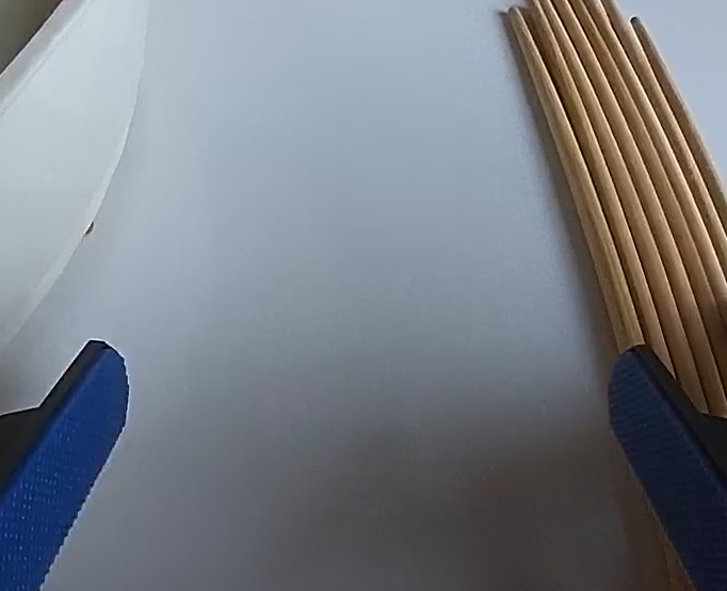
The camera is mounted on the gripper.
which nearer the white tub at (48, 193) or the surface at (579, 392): white tub at (48, 193)
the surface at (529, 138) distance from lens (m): 0.199
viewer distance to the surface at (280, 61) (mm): 204
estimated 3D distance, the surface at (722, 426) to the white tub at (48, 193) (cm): 12.8
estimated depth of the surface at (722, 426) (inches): 3.5
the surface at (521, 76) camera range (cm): 21.1
